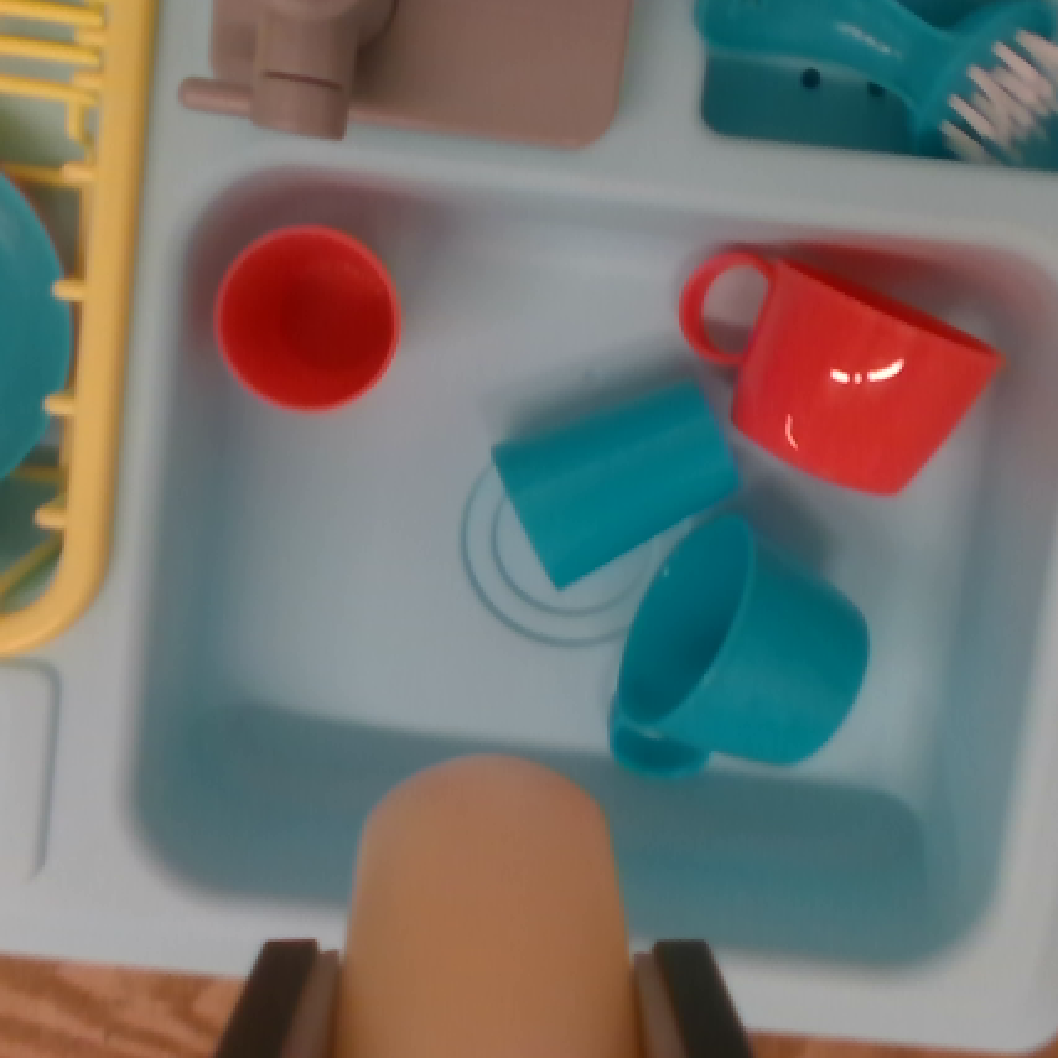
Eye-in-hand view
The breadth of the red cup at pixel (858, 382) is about 43 mm.
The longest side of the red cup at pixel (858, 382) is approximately 73 mm.
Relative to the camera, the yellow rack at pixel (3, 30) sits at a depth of 354 mm.
